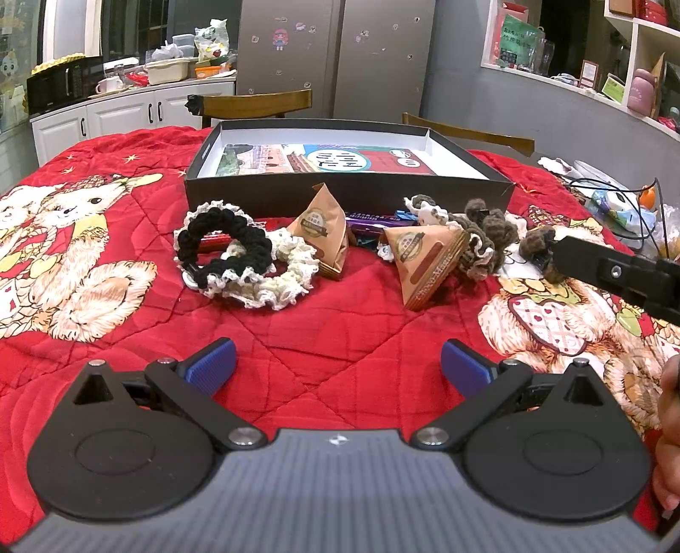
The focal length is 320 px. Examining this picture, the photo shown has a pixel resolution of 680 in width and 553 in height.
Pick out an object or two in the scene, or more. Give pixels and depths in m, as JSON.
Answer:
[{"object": "open box", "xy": [349, 192], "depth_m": 0.270}]

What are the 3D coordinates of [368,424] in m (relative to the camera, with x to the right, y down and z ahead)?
(0.013, 0.073, 0.135)

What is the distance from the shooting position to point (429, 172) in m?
0.390

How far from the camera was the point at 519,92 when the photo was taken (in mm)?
977

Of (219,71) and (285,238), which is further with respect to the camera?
(219,71)

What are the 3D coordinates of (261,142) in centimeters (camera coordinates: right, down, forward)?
(-11.0, -17.5, 41.2)

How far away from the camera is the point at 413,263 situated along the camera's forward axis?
0.649 feet

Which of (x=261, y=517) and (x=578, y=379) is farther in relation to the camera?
(x=578, y=379)

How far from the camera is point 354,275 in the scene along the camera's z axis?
22.3 cm

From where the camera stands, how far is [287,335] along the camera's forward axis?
0.573 feet

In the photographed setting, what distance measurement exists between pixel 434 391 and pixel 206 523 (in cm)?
13.9

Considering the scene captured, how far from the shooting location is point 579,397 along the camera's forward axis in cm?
7.3

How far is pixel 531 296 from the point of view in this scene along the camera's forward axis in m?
0.219

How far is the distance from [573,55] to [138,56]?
247.7cm

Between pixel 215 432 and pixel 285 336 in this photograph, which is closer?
pixel 215 432

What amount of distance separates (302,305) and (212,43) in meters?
2.010

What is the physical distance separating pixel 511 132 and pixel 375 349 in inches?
50.10

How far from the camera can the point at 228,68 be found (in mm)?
1531
